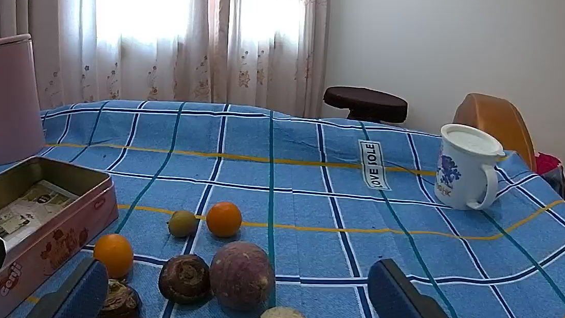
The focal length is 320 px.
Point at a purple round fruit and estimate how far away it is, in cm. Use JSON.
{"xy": [242, 278], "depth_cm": 20.3}
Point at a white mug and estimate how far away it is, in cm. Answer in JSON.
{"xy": [465, 176], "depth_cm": 33.8}
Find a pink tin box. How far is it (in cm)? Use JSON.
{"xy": [42, 252], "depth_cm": 22.6}
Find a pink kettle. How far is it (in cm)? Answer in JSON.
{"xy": [8, 134], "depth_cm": 43.2}
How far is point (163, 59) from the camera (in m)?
1.37
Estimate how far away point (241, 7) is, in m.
1.63
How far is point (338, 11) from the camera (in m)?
2.30
